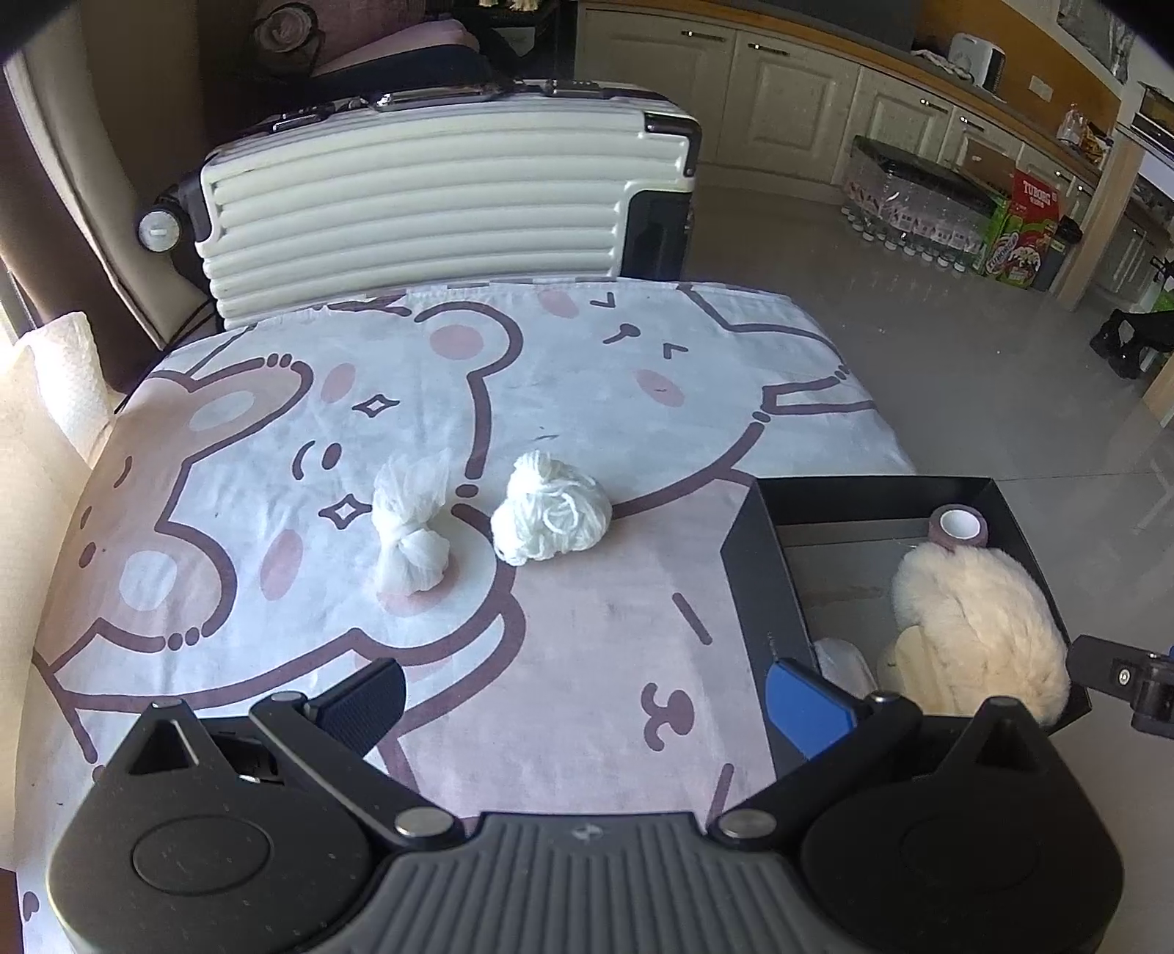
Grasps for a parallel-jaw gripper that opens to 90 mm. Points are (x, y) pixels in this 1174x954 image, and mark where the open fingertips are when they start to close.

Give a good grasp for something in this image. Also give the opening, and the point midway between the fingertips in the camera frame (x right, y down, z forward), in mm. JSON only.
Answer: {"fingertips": [[355, 538], [468, 537]], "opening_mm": 69, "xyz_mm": [-101, 1, 306]}

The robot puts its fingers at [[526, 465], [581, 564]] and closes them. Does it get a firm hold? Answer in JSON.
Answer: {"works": true}

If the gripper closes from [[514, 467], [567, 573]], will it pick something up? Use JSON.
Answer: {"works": true}

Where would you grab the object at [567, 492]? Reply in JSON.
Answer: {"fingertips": [[488, 554], [608, 485]]}

